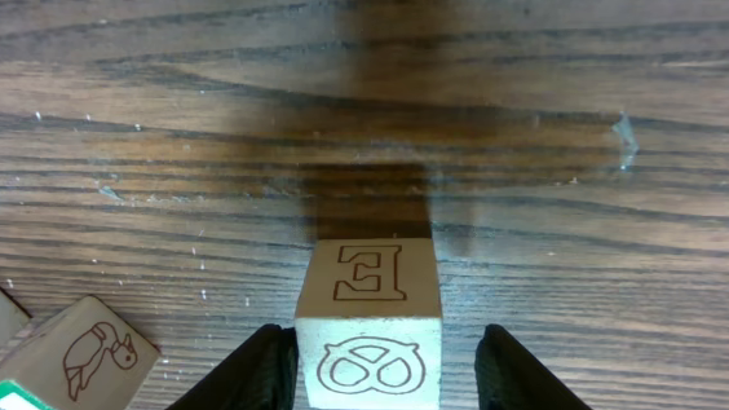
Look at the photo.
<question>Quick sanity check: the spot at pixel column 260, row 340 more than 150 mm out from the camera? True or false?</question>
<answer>false</answer>
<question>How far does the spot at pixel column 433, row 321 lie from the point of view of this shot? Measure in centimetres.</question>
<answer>about 8 cm</answer>
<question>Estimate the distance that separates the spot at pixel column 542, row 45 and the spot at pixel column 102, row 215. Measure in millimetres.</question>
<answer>about 116 mm</answer>
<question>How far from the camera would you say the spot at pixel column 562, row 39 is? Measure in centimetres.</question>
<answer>about 8 cm</answer>
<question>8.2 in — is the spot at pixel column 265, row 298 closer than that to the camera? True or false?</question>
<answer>true</answer>
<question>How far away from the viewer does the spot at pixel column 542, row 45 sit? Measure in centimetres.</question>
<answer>about 9 cm</answer>
